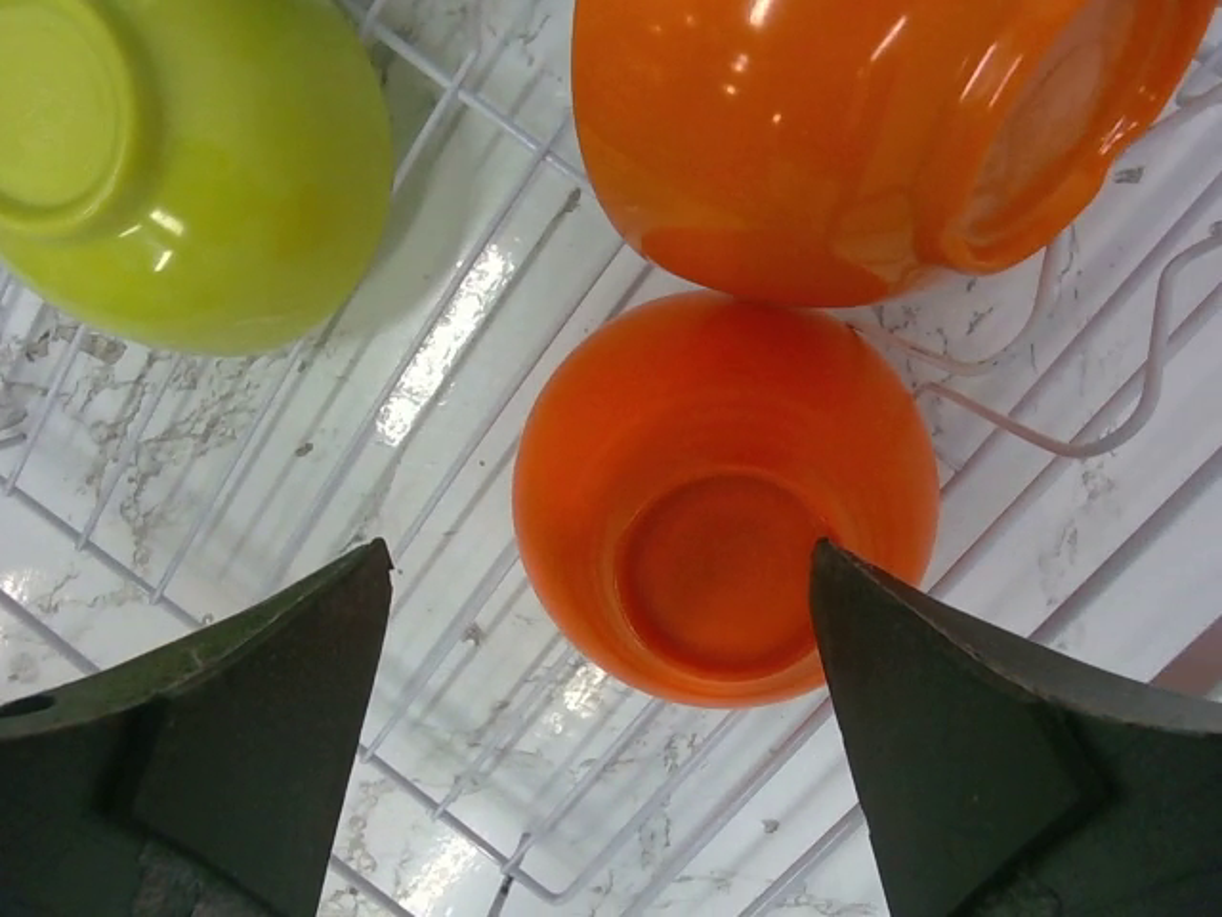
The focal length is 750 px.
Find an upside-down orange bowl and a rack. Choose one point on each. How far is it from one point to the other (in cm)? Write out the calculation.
Upside-down orange bowl: pixel (802, 144), depth ≈ 10.7 cm
Rack: pixel (478, 306), depth ≈ 23.4 cm
Offset across the image ≈ 6.9 cm
Depth offset = 23.4 − 10.7 = 12.7 cm
Distance = √(offset across the image² + depth offset²) = √(6.9² + 12.7²) = 14.5 cm
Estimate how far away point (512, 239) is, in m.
0.228
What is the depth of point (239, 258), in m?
0.175
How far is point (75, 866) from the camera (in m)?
0.063
